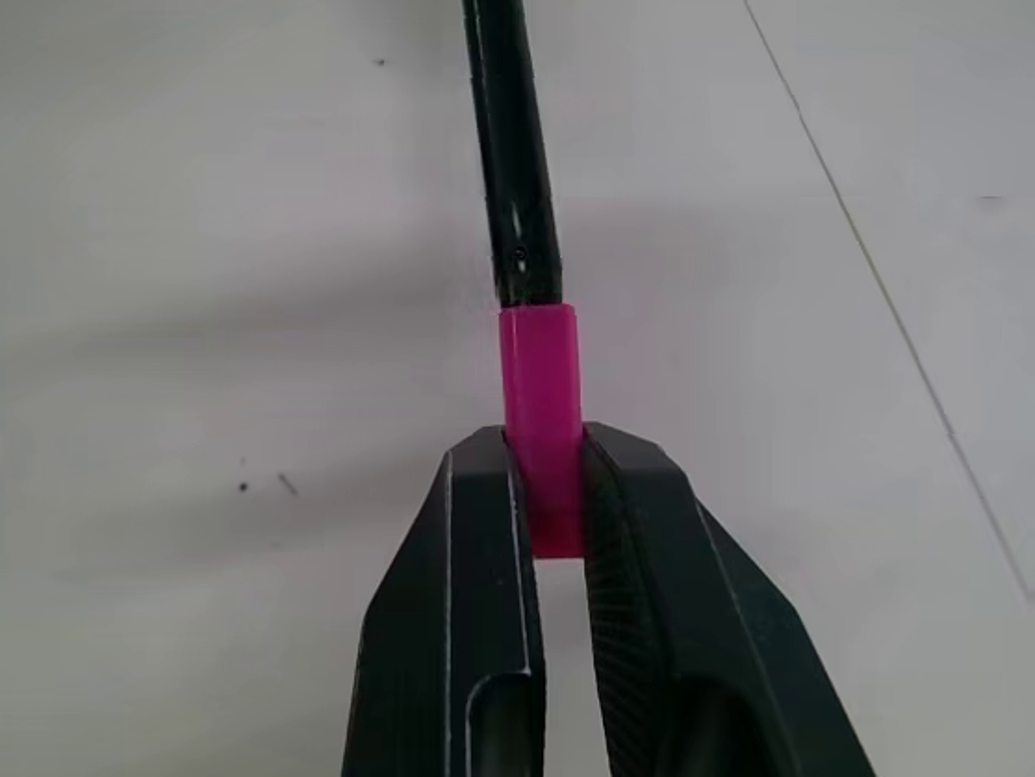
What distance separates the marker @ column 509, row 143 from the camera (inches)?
3.7
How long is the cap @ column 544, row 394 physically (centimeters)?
3.1
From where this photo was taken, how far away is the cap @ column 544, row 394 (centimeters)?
9.1
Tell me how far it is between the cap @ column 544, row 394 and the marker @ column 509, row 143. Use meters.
0.033
